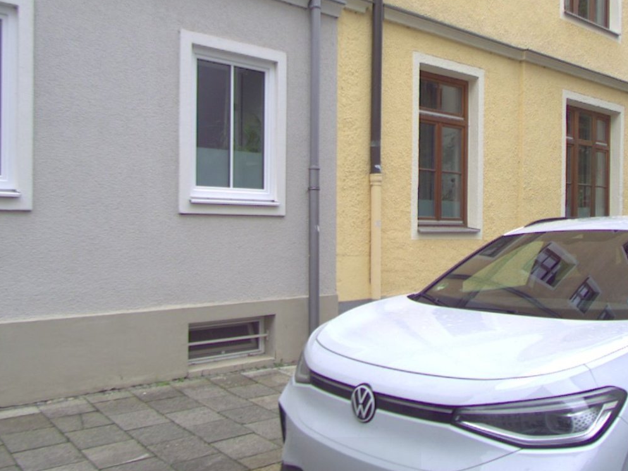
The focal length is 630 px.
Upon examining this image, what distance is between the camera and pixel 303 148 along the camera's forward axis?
6.52m

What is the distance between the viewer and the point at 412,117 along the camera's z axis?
748 cm

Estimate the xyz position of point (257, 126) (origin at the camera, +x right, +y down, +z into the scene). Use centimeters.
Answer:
(-58, -110, 663)

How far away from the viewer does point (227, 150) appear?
611cm

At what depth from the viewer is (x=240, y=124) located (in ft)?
22.5

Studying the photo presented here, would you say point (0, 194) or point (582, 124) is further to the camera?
point (582, 124)

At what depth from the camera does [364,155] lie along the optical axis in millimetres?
7095

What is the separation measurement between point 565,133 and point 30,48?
758 cm

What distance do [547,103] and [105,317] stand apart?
6.96 meters

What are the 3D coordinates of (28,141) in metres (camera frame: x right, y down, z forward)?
(-2.18, -0.69, 4.91)

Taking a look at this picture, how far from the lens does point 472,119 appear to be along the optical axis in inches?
332

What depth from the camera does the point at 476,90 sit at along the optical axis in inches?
329

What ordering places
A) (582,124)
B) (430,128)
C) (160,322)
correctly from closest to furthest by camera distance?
(160,322), (430,128), (582,124)

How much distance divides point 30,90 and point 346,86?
3.27 metres

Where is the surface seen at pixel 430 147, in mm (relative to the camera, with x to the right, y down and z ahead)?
(1630, -1167, 8592)

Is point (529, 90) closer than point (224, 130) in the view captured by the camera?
No

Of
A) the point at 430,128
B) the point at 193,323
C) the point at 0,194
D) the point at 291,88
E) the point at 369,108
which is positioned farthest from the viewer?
the point at 430,128

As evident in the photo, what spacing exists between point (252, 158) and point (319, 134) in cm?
72

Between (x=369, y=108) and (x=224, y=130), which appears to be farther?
(x=369, y=108)

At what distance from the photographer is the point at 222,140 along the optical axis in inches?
242

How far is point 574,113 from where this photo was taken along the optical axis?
9.97m

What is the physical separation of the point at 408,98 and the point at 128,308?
4.03m

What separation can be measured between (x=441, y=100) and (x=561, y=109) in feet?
8.06
